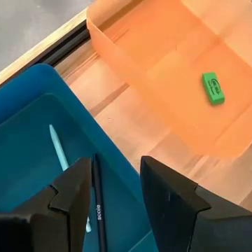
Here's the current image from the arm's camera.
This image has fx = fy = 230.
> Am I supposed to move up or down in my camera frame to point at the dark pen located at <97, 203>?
down
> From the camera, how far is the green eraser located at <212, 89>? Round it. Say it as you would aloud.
thirty-three centimetres
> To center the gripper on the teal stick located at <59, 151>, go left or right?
left
